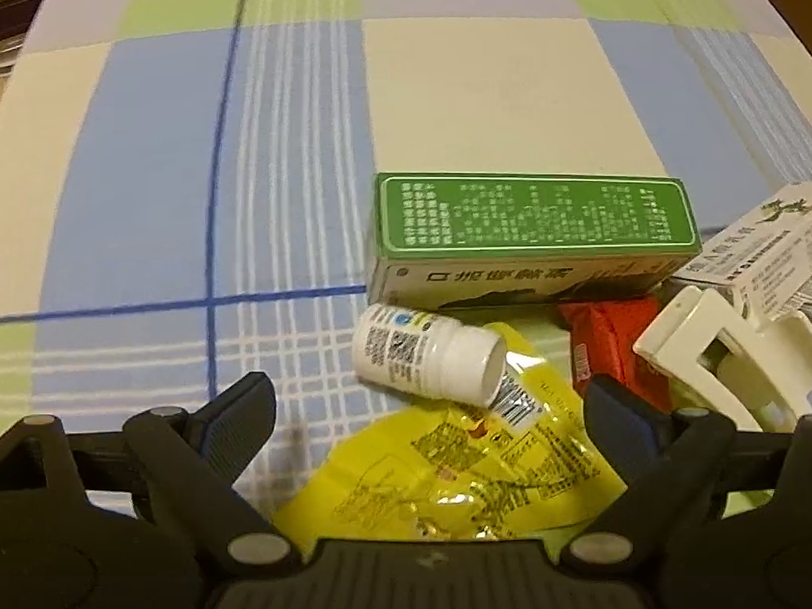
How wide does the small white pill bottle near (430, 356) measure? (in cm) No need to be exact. To fit around the small white pill bottle near (430, 356), the fingers should spread 3 cm.
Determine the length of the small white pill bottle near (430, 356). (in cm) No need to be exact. End to end, the small white pill bottle near (430, 356) spans about 5 cm.
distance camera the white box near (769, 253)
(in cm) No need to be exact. The distance from the camera to the white box near (769, 253) is 21 cm.
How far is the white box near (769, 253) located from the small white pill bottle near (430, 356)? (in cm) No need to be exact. The small white pill bottle near (430, 356) lies at a distance from the white box near (769, 253) of about 15 cm.
